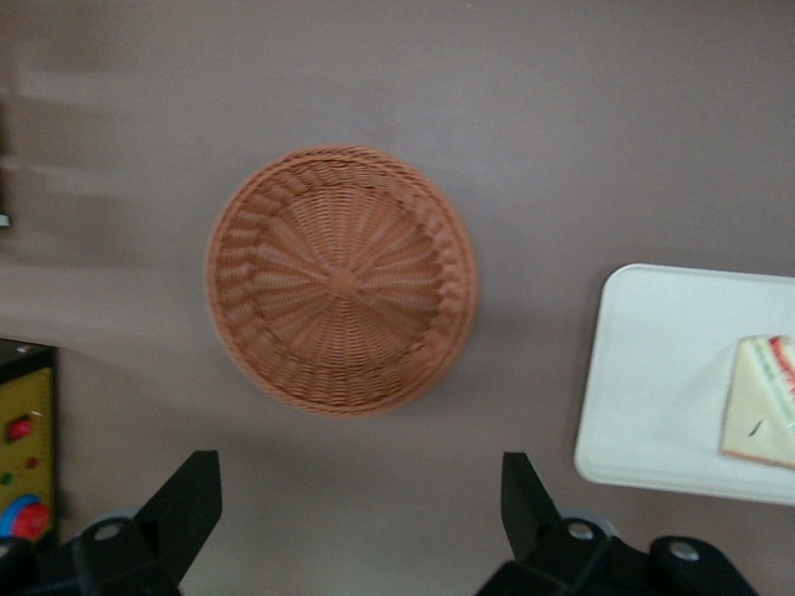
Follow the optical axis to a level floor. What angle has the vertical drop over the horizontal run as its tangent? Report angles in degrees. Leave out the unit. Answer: 79
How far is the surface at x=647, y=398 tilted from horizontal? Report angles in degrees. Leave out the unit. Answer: 0
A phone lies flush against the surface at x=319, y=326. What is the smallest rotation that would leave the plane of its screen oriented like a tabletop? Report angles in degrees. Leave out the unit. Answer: 2
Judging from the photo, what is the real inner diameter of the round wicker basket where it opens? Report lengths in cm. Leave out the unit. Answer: 28
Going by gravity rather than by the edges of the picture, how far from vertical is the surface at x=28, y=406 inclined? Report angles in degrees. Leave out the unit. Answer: 1
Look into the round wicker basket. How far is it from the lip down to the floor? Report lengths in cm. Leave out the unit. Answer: 5
